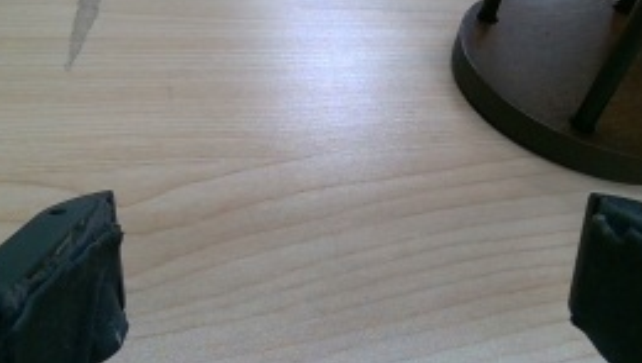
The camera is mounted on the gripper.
1. Checking: how far is point (472, 307) from point (144, 169)?
A) 0.055 m
B) 0.101 m
B
2. For the log: distance between point (329, 233) and point (598, 304)?
A) 0.074 m
B) 0.161 m
A
3. I want to know how far point (176, 253) is from the camera.
A) 0.139 m
B) 0.079 m
C) 0.244 m
A
4. Not the pixel distance, the real one: how far is point (75, 285) from point (176, 253)?
A) 0.066 m
B) 0.094 m
A
5. Say the depth of point (329, 233).
A) 0.069 m
B) 0.149 m
B
6. Please tell me the depth of point (144, 169) as seen from the camera.
A) 0.033 m
B) 0.346 m
C) 0.073 m
D) 0.159 m
D
7. I want the depth gap: how far behind point (598, 304) is point (524, 45)?
A) 0.120 m
B) 0.061 m
A
